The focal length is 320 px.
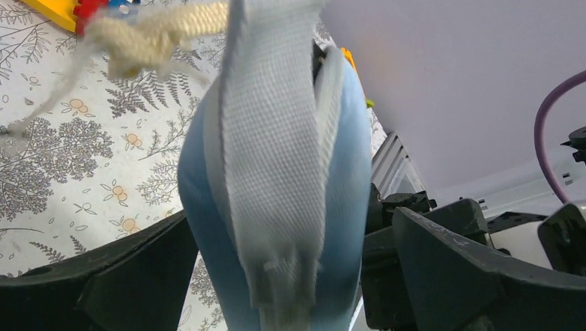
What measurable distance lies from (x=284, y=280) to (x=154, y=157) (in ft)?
1.035

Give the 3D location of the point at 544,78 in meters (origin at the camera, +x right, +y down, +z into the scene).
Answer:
(0.484, -0.168, 0.604)

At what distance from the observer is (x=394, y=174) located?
2.467 feet

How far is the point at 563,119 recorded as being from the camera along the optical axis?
633 millimetres

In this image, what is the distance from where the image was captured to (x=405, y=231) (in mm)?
134

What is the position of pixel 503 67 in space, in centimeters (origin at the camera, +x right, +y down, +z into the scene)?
(41.8, -19.4, 62.8)

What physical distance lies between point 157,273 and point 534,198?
478mm

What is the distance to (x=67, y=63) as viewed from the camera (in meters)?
0.334

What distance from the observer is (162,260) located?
0.362 feet

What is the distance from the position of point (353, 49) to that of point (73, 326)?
762 millimetres

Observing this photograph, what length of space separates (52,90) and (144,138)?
9.3cm

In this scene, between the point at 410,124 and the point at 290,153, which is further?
the point at 410,124

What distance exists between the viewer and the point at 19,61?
306mm

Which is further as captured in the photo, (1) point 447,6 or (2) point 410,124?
(2) point 410,124

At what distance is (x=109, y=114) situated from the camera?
34.8cm

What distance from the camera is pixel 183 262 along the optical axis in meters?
0.128

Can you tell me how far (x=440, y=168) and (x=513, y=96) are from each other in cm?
23.2

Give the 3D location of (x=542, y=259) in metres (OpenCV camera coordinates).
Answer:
(0.127, 0.048, 0.158)

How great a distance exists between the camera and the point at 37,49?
319 mm

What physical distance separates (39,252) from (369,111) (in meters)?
0.658

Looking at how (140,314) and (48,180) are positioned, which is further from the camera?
(48,180)

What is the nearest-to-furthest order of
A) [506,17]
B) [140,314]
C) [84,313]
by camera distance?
[84,313] → [140,314] → [506,17]

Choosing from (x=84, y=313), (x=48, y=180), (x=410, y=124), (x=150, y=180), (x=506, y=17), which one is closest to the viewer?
(x=84, y=313)
